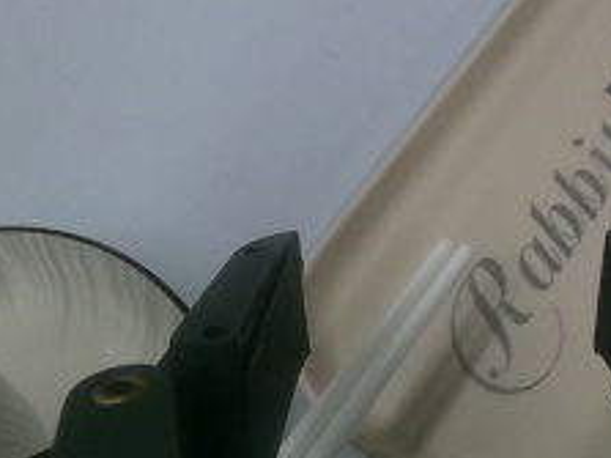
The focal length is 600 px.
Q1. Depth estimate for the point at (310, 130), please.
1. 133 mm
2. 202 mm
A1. 2.

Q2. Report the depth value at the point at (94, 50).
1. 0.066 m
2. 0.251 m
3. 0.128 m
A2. 2.

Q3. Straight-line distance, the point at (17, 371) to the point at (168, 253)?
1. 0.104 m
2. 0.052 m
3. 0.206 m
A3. 2.

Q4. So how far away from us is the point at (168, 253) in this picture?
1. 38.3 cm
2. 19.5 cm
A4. 2.

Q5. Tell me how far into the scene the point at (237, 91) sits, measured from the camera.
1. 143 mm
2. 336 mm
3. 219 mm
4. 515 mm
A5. 3.

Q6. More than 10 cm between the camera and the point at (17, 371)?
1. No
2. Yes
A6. 2.

